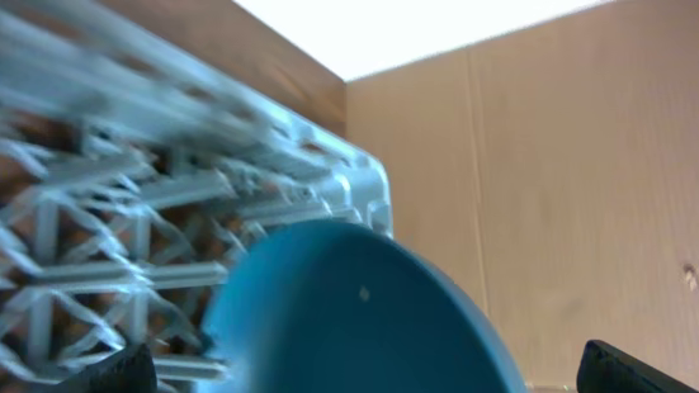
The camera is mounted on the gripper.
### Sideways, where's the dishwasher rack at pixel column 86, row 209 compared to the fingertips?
It's 16 centimeters to the left.

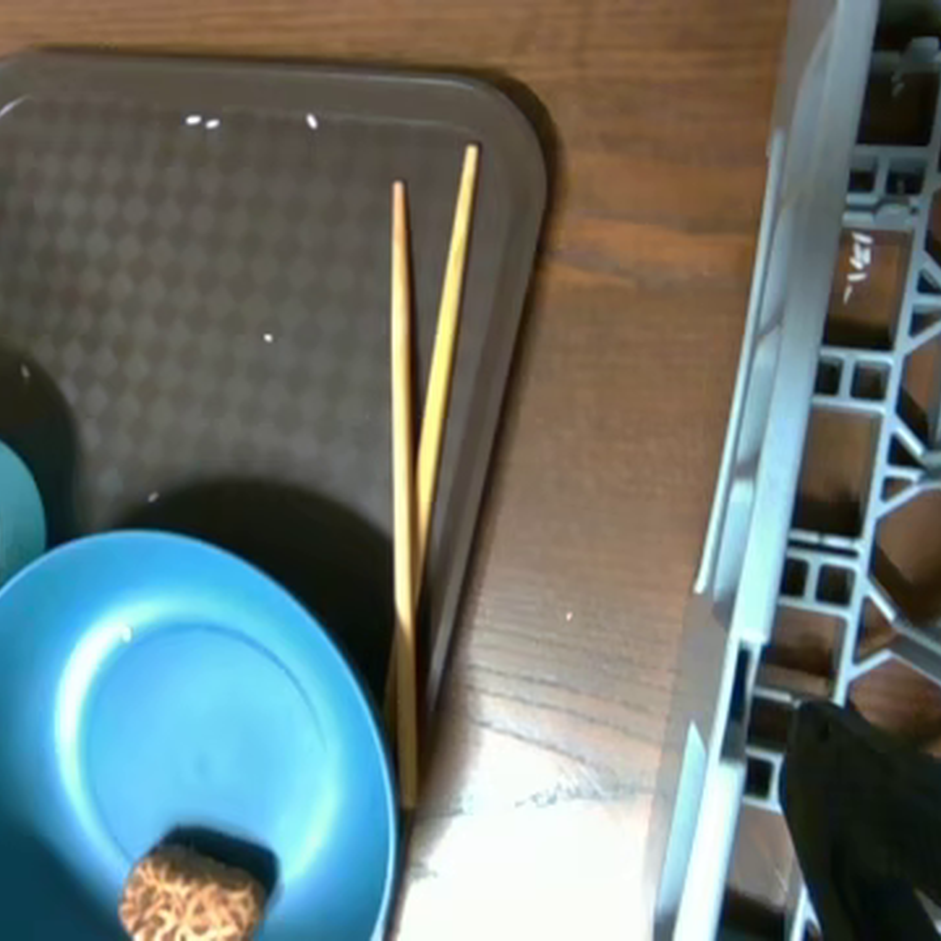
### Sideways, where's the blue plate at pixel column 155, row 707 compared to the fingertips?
It's 9 centimeters to the left.

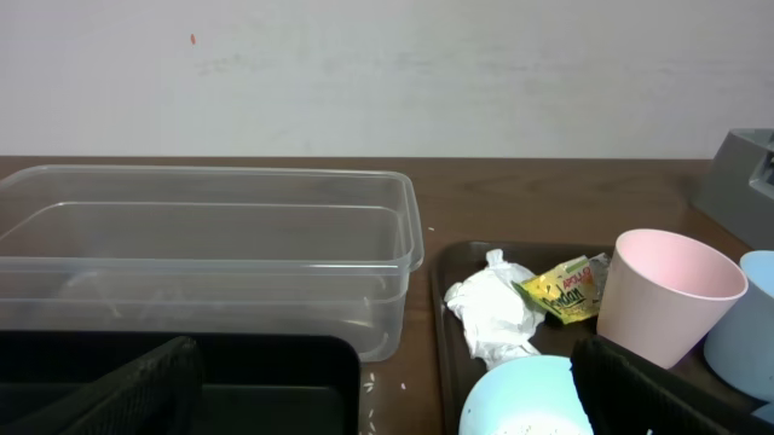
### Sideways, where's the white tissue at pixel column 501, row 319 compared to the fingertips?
It's 9 centimeters to the right.

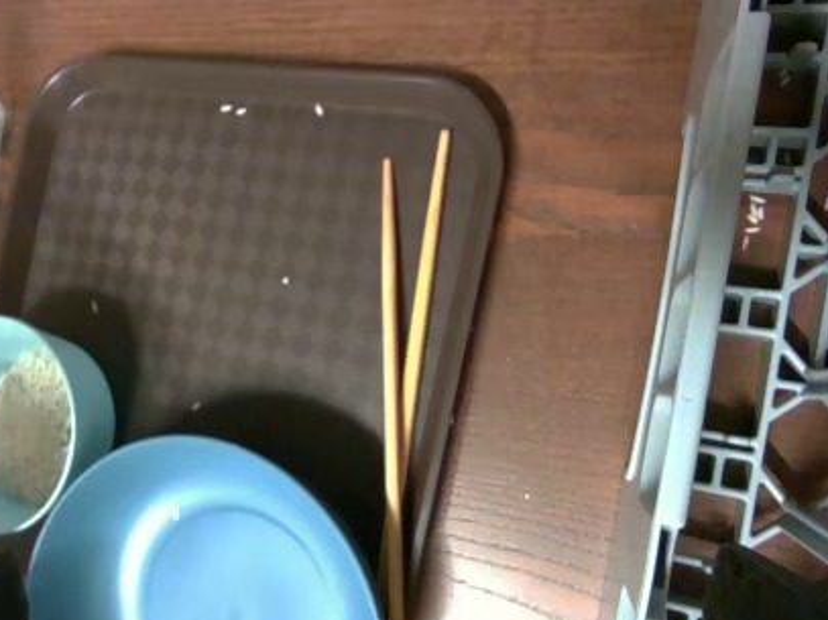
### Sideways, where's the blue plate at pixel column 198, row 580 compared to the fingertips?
It's 10 centimeters to the left.

